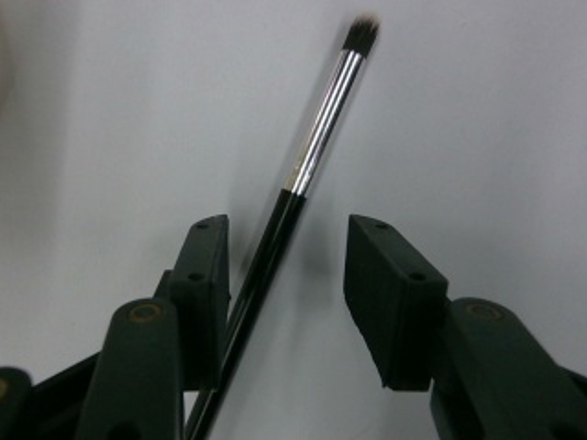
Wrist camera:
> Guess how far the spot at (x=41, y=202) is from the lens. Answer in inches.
It's roughly 4.5 inches from the lens.
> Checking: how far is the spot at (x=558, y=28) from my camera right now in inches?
It's 4.6 inches away.
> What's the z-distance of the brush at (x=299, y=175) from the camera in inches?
It's roughly 4.5 inches from the lens.
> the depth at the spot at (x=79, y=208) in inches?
The camera is 4.5 inches from the spot at (x=79, y=208).
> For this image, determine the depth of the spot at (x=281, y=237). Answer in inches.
4.5 inches or so.
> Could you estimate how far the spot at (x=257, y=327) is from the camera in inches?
Approximately 4.8 inches.
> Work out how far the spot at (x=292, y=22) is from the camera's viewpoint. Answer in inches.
4.4 inches from the camera.
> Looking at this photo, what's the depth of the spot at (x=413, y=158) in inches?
4.6 inches, roughly.
